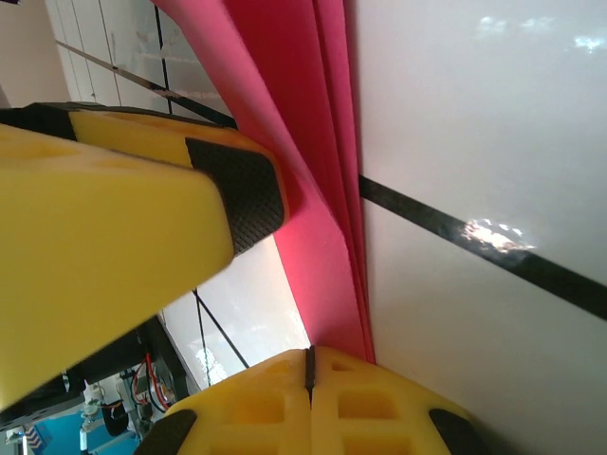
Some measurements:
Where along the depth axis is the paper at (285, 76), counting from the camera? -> About 6.6 centimetres.
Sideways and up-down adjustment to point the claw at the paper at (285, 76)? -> Roughly 0.5 centimetres to the left and 6.7 centimetres up.
